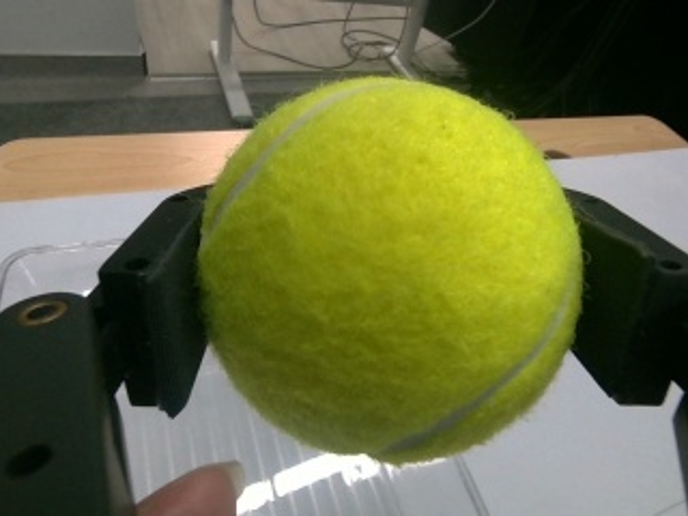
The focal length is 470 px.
Q: Which has the larger depth value, pixel (9,259) or pixel (168,381)?
A: Pixel (9,259)
Q: I need to know which is nearer the camera, pixel (347,250) or pixel (519,452).
A: Pixel (347,250)
Q: If I drew a straight line from pixel (168,381) to pixel (347,250), how long would it be in mm? No need to be exact.
A: 40mm
Q: How far from pixel (519,248) is pixel (340,117) in mm? No need to be exact.
A: 36mm
Q: What is the Euclidean distance between pixel (596,364) and pixel (519,452) in mm? No need to be exact.
A: 201mm
Q: Can you tell how far pixel (340,117) is from the camera in mm? No need to be exact.
A: 77mm
Q: Tell me the distance from the camera to pixel (519,248). Answer in mm. No need to be exact.
A: 73mm
